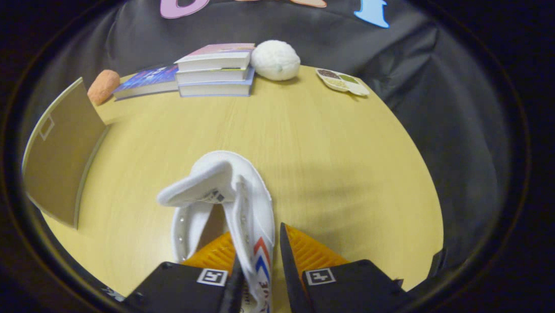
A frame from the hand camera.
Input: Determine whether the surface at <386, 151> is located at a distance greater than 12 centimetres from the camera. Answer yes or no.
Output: Yes
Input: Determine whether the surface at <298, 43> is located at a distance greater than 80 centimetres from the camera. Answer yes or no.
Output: No
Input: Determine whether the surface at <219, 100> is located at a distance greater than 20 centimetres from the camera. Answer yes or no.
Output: Yes
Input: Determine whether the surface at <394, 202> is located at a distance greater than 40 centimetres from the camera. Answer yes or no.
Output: No
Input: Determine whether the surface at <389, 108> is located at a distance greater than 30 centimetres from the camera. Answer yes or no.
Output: Yes
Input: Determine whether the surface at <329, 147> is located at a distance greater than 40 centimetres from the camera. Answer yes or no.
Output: No
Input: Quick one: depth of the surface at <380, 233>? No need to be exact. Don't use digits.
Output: Eighteen centimetres
